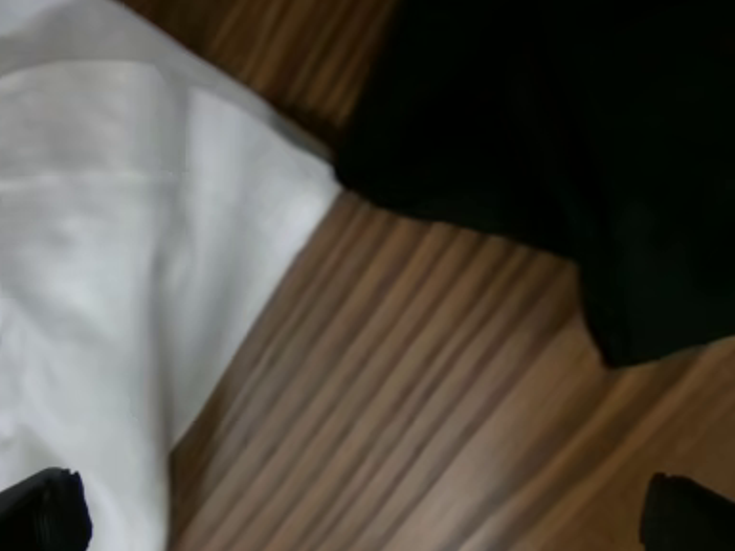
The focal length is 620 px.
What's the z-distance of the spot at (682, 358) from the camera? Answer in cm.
17.2 centimetres
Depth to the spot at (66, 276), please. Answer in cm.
18.0 centimetres
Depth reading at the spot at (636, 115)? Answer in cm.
13.0 centimetres
